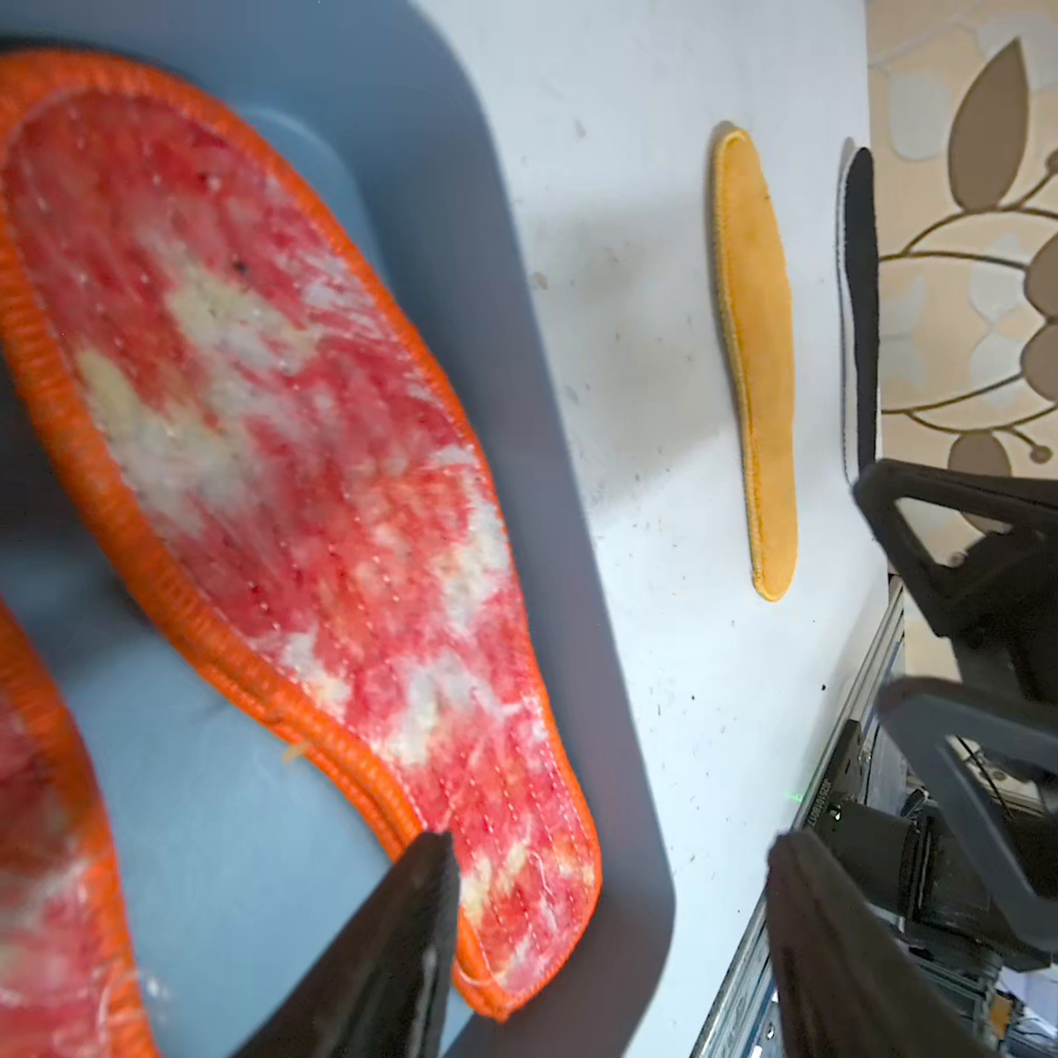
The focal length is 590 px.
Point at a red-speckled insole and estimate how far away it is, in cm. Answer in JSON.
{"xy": [211, 343], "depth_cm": 10.3}
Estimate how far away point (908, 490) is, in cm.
19.4
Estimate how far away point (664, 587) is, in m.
0.27
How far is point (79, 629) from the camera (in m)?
0.11
